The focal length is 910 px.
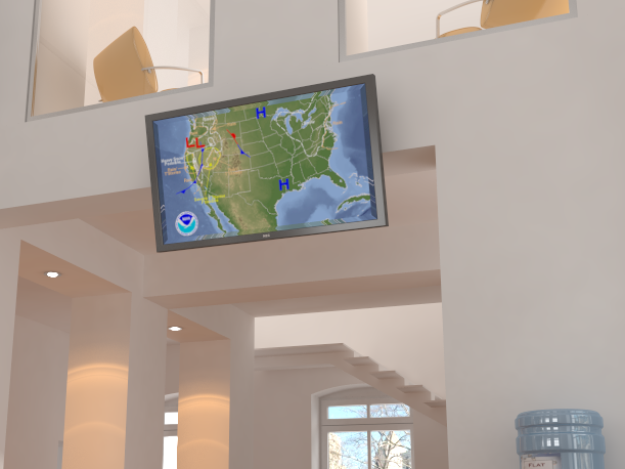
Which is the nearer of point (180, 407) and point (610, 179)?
point (610, 179)

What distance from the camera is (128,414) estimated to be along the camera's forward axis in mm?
7700

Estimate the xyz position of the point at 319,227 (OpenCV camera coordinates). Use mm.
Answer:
(37, -35, 5027)

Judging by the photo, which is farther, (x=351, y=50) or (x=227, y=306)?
(x=227, y=306)

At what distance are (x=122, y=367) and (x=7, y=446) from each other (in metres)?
3.23

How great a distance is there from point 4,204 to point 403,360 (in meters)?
6.51

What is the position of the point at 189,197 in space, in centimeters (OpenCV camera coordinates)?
(-72, -22, 529)

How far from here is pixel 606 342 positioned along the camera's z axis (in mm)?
4452

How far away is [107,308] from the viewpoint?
8.04m

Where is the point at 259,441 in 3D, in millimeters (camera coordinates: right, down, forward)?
(-683, 2678, 11581)

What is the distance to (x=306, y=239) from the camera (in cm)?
784

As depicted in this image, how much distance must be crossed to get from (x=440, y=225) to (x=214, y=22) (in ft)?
6.66

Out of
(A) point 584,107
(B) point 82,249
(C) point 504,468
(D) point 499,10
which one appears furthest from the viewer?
(B) point 82,249

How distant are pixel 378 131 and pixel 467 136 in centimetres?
47

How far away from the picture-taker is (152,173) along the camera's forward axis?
17.6ft

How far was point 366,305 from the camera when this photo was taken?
33.6ft

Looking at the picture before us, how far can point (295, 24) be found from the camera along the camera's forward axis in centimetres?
556

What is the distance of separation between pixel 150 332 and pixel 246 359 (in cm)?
230

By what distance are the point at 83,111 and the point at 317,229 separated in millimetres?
1934

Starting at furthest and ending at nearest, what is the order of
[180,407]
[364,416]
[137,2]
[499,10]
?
[364,416]
[180,407]
[137,2]
[499,10]

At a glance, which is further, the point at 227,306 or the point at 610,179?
the point at 227,306

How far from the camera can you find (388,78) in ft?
17.2

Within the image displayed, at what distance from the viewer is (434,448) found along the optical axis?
10869 millimetres
